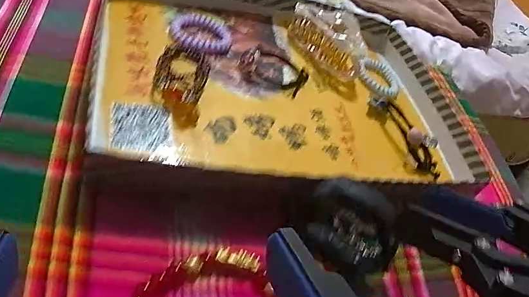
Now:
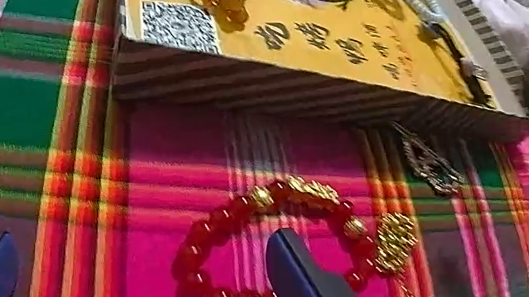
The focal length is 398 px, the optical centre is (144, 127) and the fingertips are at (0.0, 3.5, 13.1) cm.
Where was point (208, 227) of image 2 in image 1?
[149, 286]
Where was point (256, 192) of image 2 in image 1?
[187, 262]
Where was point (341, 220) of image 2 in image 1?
[262, 283]
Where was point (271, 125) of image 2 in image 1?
[210, 207]
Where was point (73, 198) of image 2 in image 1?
[51, 261]
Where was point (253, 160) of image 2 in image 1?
[192, 235]
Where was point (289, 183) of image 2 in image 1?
[217, 255]
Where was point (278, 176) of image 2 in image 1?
[210, 248]
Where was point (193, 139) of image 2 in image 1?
[144, 218]
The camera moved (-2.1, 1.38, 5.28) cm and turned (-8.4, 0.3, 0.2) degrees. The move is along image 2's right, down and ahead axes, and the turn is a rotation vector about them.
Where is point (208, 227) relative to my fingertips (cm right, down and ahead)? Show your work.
In image 1: (149, 286)
Lens distortion: small
Without the rotation = (149, 286) rotated by (8.4, -0.3, -0.2) degrees = (147, 222)
Shift in x = 147 - 208 = -61 px
Pixels from centre = 147 - 144 = 3 px
Depth = (focal length * move right - pixels from centre * move ahead) / shift = (398 * (-2.1) - 3 * 5.28) / (-61) = (-835.8 - 15.84) / (-61) = -851.64 / (-61) = 14.0 cm
Right of the camera ~ 2.3 cm
Down from the camera ~ 3.7 cm
From the fingertips = (right, down, depth) - fingertips = (2.3, 3.7, 14.0) - (0.0, 3.5, 13.1) = (2.3, 0.2, 0.9) cm
Between the fingers? maybe
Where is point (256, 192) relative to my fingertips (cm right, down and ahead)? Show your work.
In image 1: (187, 262)
Lens distortion: small
Without the rotation = (187, 262) rotated by (8.4, -0.3, -0.2) degrees = (184, 199)
Shift in x = 184 - 256 = -72 px
Pixels from centre = 184 - 144 = 40 px
Depth = (focal length * move right - pixels from centre * move ahead) / shift = (398 * (-2.1) - 40 * 5.28) / (-72) = (-835.8 - 211.2) / (-72) = -1047 / (-72) = 14.5 cm
Right of the camera ~ 4.3 cm
Down from the camera ~ 2.5 cm
From the fingertips = (right, down, depth) - fingertips = (4.3, 2.5, 14.5) - (0.0, 3.5, 13.1) = (4.3, -1.0, 1.4) cm
Between the fingers? no
